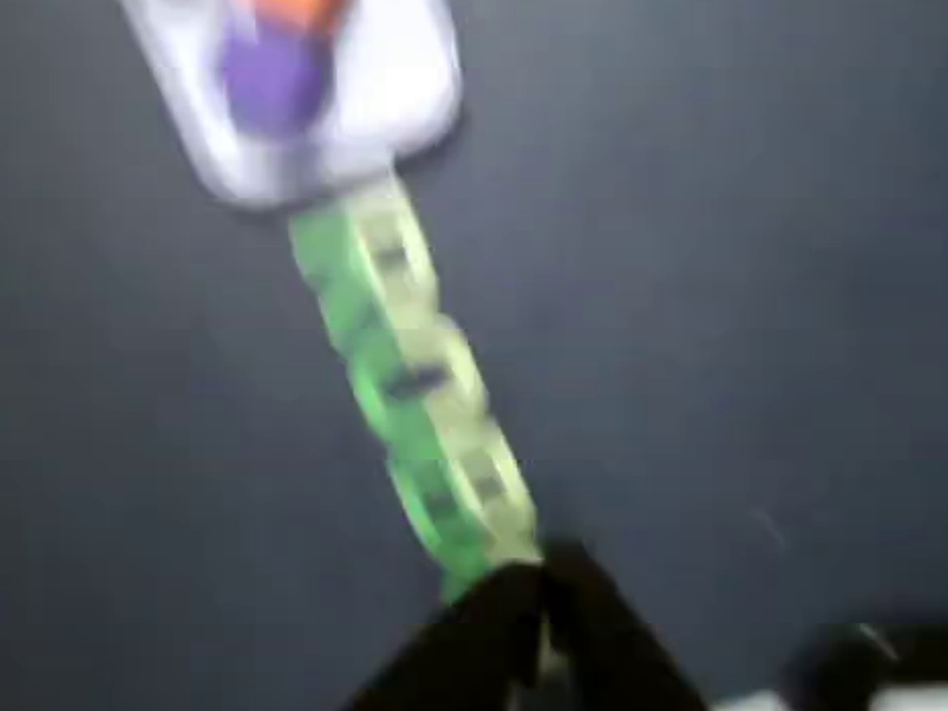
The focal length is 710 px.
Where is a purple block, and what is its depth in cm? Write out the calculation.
Location: (276, 70)
Opposite edges: (219, 69), (327, 90)
Size in the image = sqrt((327 - 219)^2 + (90 - 69)^2) = 110 px
Physical size: about 3.2 cm
Distance from the camera = focal length * physical size / size in the image = 710 * 3.2 / 110 = 20.7 cm
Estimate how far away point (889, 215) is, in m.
0.228
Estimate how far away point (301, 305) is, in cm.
23.3
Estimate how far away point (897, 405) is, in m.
0.240
